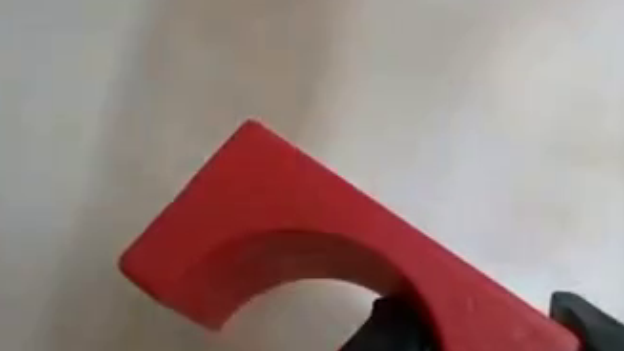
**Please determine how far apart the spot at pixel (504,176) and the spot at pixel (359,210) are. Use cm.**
7.8 centimeters

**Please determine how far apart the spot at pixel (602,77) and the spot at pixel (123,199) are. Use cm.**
12.5 centimeters

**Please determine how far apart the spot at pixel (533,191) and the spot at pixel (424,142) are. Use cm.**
3.0 centimeters

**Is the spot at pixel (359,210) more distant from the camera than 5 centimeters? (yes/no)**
Yes

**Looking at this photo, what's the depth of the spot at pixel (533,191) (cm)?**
It's roughly 15.0 centimeters from the lens.

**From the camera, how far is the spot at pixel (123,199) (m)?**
Looks like 0.150 meters.

